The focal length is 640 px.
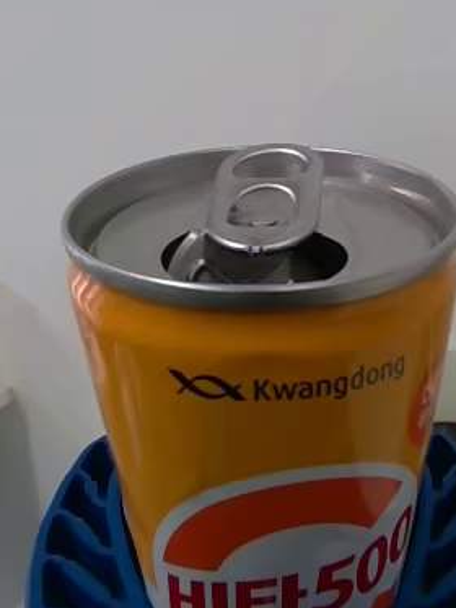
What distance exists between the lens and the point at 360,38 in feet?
1.401

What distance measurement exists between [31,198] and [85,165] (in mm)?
110

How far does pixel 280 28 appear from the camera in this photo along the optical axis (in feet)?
1.506

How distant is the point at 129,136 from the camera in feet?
1.954

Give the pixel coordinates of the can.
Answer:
[276, 416]

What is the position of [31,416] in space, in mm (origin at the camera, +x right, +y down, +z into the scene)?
(-268, 151, 923)

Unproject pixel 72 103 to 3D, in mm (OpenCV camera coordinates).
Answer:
(-154, -198, 622)

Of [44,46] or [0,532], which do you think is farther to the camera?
[0,532]

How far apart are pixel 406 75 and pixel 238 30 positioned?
0.142 m

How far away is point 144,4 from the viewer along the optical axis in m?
0.521

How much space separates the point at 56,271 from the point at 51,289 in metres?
0.029

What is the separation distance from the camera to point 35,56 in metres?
0.623

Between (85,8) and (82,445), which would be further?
(82,445)

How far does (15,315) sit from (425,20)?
2.080ft

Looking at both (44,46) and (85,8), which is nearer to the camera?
(85,8)

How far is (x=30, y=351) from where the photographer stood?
0.858 meters

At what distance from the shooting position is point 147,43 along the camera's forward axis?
536 millimetres

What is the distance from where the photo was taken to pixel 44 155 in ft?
2.231
